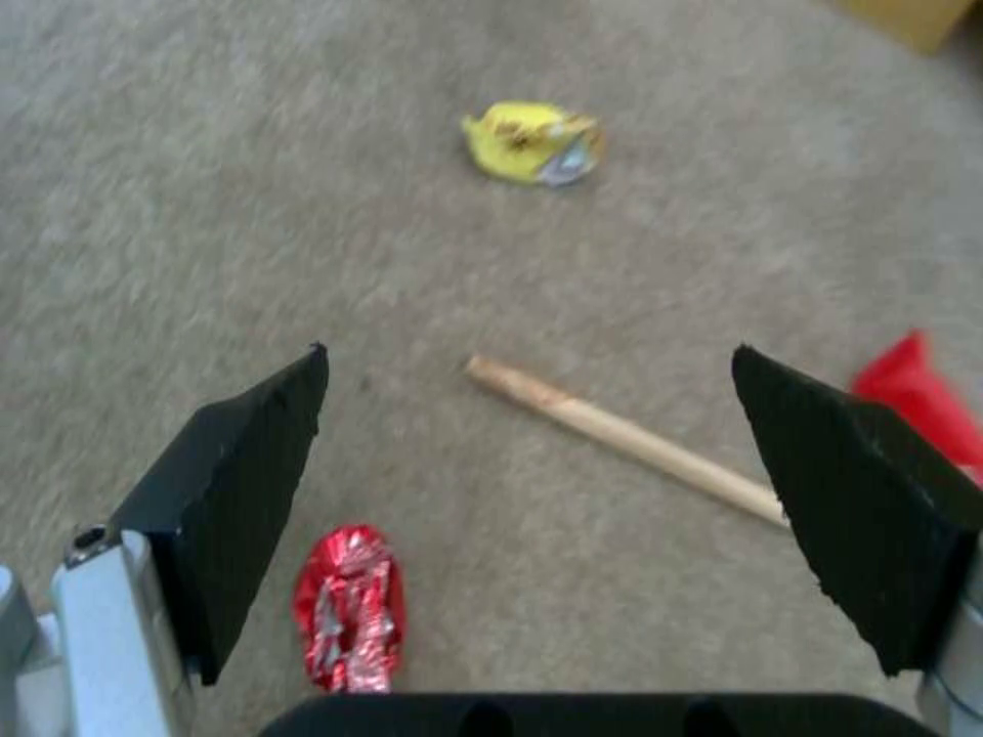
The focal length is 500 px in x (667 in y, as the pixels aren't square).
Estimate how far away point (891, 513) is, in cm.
7.7
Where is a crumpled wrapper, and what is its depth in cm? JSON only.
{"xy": [347, 607], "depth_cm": 24.0}
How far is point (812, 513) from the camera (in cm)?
9.5
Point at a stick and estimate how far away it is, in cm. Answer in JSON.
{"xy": [625, 438], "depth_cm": 33.2}
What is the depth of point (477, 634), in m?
0.28
